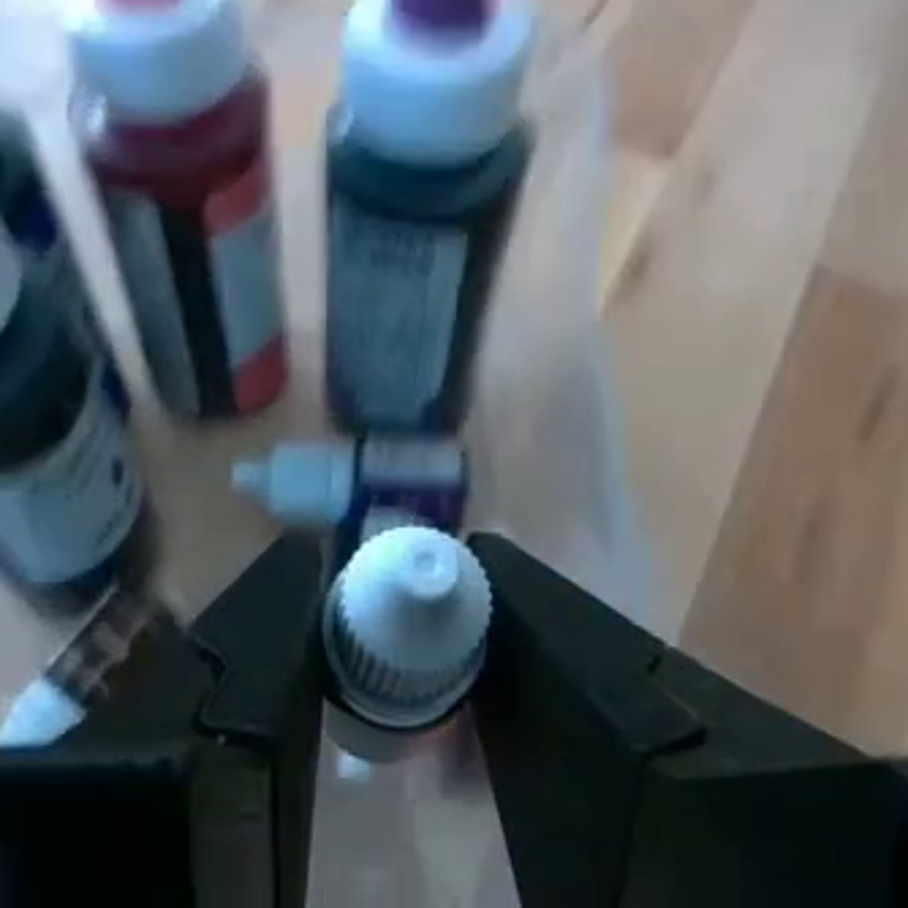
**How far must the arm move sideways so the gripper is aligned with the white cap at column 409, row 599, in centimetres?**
left 0.3 cm

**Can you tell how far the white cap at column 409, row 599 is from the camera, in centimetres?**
about 8.1 cm

